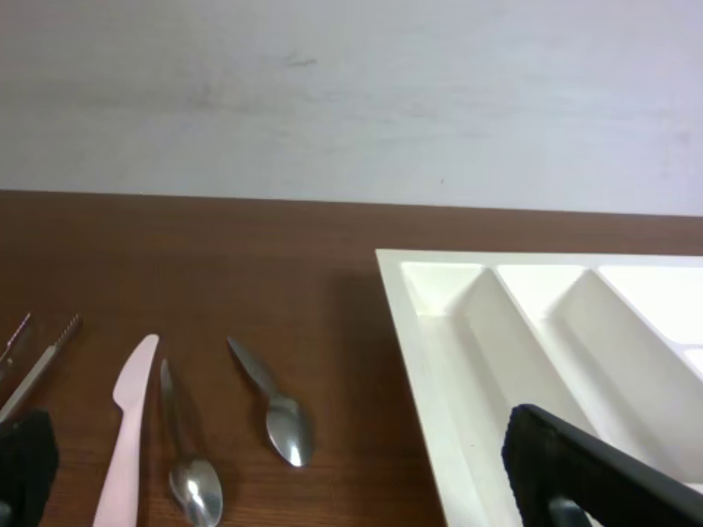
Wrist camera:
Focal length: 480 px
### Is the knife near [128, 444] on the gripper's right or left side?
left

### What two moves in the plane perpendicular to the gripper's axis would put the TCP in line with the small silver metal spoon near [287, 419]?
0.1 inches right, 5.5 inches down

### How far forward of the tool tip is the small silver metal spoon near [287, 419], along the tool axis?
roughly 5.8 inches

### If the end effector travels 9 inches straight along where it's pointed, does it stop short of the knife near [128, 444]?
no

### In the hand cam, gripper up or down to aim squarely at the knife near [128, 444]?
down

